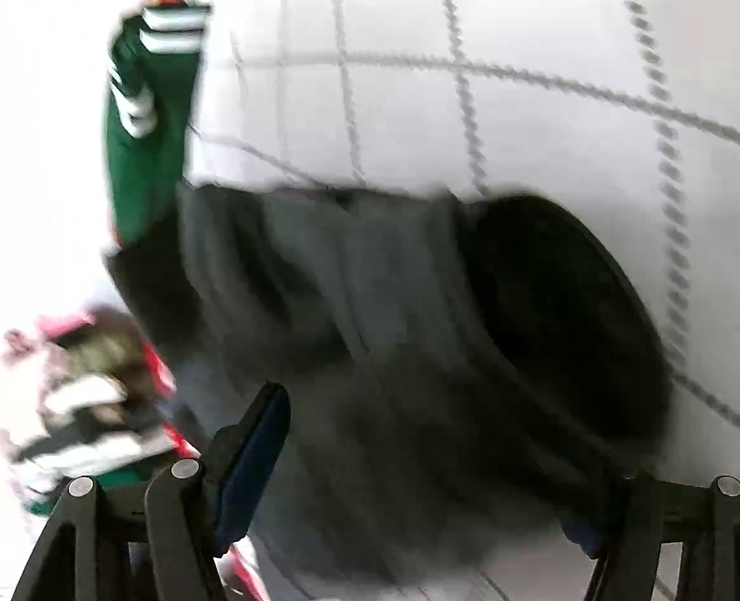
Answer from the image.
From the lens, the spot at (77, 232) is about 53.6 inches away.
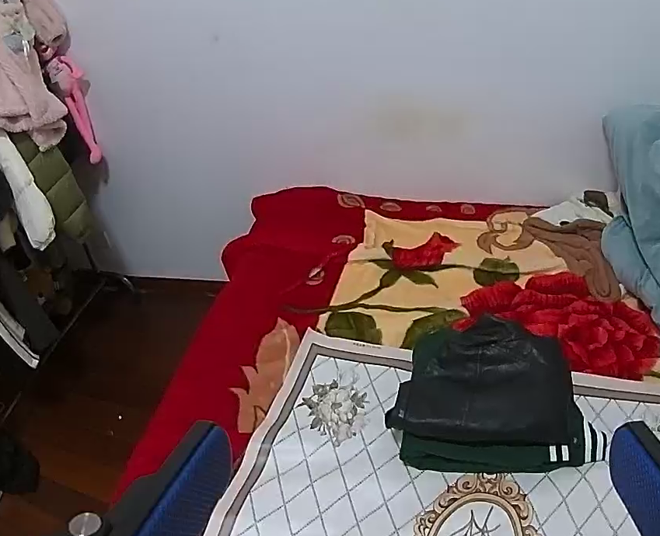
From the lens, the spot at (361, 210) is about 61.8 inches away.
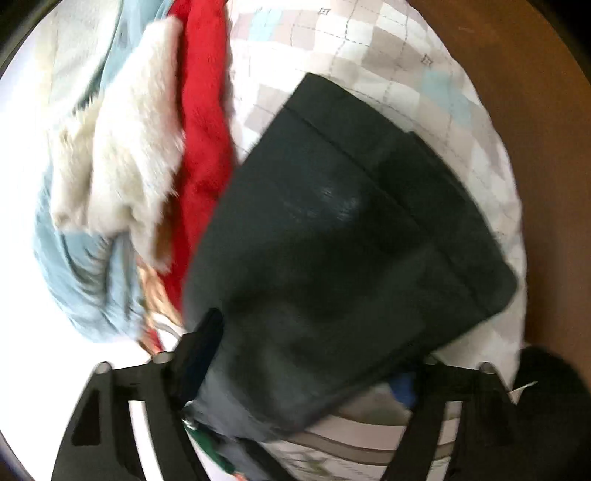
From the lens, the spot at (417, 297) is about 2.9 inches away.
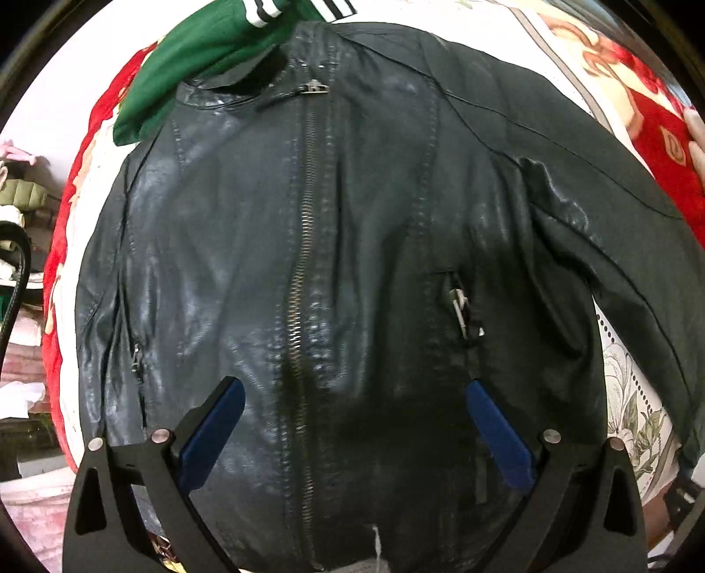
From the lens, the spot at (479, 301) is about 6.9 inches away.
